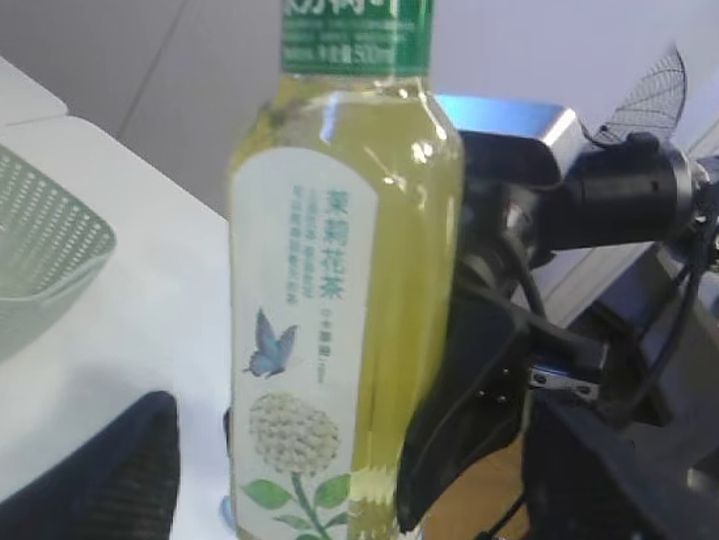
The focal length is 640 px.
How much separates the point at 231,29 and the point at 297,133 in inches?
45.29

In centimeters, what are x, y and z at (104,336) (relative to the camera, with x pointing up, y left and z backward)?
(-5.6, 21.6, -54.1)

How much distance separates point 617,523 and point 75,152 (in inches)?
30.13

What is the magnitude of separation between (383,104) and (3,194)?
1.582 ft

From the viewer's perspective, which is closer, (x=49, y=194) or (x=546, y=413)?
(x=546, y=413)

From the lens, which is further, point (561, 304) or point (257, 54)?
point (561, 304)

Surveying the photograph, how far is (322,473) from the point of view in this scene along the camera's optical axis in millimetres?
169

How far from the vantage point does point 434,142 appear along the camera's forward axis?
151 mm

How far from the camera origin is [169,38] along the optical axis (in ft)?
3.997

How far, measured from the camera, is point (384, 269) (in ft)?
0.500

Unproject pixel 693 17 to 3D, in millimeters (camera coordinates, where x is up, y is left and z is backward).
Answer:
(399, -528, -1040)

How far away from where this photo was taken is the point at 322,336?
0.515ft

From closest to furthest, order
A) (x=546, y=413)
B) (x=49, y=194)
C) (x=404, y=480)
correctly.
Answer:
(x=546, y=413) → (x=404, y=480) → (x=49, y=194)

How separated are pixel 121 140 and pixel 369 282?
4.273ft

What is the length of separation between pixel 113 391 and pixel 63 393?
0.126ft

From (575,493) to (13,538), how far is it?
0.250 feet

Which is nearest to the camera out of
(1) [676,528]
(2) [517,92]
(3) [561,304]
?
(1) [676,528]

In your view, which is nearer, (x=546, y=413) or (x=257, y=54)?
(x=546, y=413)

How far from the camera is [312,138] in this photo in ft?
0.473

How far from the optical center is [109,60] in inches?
49.35

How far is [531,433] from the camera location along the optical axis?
0.117 m

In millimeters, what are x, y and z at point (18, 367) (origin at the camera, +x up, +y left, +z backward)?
(-71, 248, -466)

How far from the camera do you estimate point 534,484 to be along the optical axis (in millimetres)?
116
